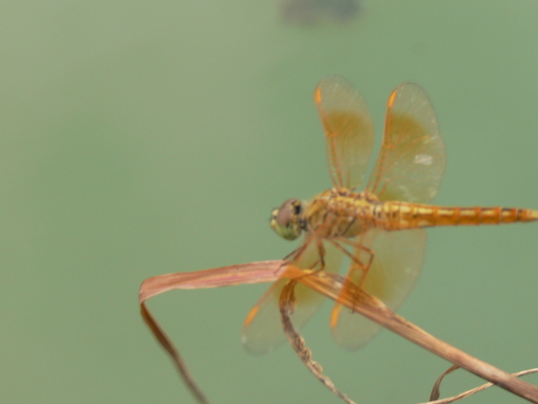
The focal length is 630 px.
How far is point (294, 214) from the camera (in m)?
0.097
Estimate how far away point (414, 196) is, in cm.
10.1
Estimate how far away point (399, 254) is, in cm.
9.7
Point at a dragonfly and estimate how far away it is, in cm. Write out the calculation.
Position in the image: (366, 212)
Endpoints: (263, 352), (428, 98)
Size in the image = sqrt((428 - 263)^2 + (352 - 98)^2) = 303 px
Real size ≈ 4.7 cm
Depth = focal length * real size / size in the image = 630 * 4.7 / 303 = 9.8 cm
